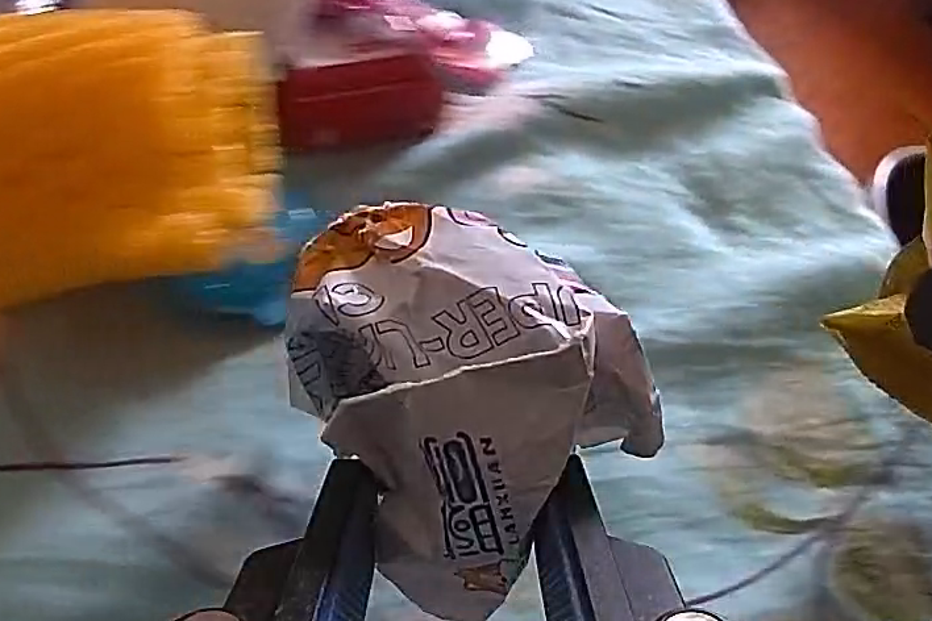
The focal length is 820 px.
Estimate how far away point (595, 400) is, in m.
0.11
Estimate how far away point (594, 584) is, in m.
0.09
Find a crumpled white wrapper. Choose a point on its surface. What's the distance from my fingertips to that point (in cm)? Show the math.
Where the fingertips would meet: at (445, 488), depth ≈ 13.1 cm
Crumpled white wrapper: at (467, 370), depth ≈ 10.1 cm
Forward = object depth − fingertip depth = 10.1 − 13.1 = -3.0 cm
Right of the fingertips ≈ 0.3 cm
Down from the fingertips ≈ -2.3 cm
Total distance = √(forward² + right² + down²) = √((-3.0)² + 0.3² + (-2.3)²) = 3.8 cm
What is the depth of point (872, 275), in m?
0.22
